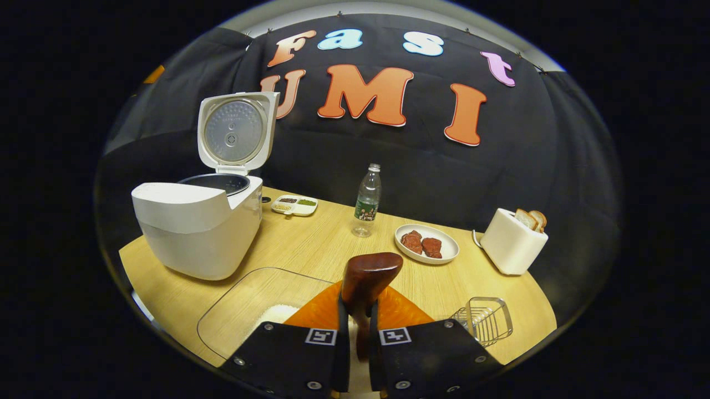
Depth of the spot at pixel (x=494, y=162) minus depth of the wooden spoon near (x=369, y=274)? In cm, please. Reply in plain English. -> The spot at pixel (x=494, y=162) is farther by 47.5 centimeters.
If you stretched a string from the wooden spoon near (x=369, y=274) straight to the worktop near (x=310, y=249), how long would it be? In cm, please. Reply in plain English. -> Straight line: 36.0 centimeters.
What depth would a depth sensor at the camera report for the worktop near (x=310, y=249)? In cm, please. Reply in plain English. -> 40.7 centimeters or so.
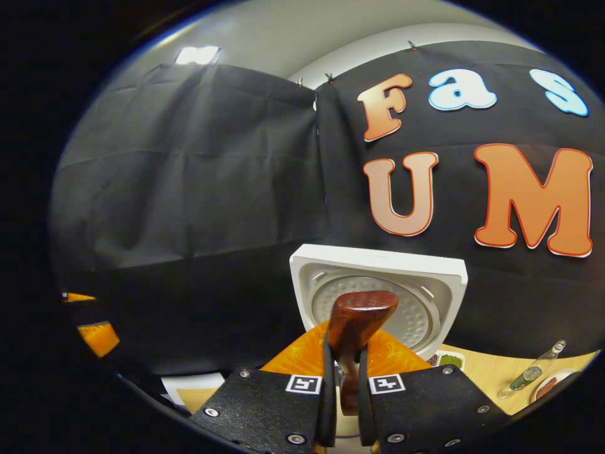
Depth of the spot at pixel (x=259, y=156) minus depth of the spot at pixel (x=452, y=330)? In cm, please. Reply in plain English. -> The spot at pixel (x=259, y=156) is farther by 37.1 centimeters.
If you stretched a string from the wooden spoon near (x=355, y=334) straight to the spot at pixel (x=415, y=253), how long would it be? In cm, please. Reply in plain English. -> Straight line: 57.8 centimeters.
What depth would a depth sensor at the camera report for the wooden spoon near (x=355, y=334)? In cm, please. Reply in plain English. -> 8.3 centimeters or so.
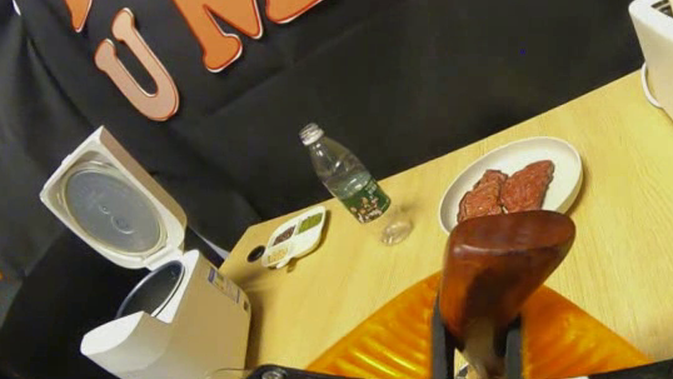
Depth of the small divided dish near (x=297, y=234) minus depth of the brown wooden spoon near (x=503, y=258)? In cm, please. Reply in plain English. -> The small divided dish near (x=297, y=234) is farther by 71.9 centimeters.
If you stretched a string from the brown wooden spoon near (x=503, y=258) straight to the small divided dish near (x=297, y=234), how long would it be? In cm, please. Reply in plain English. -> Straight line: 73.3 centimeters.
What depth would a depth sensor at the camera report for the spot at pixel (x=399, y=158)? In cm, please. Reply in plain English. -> 78.4 centimeters or so.
